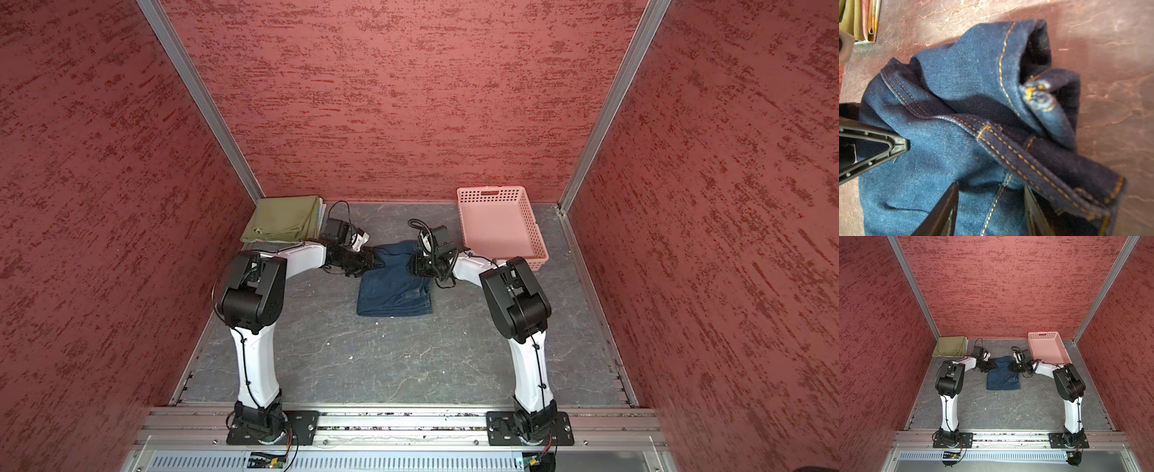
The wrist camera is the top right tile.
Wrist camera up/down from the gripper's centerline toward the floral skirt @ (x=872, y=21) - Up
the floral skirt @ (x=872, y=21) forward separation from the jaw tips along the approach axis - 10.6 inches
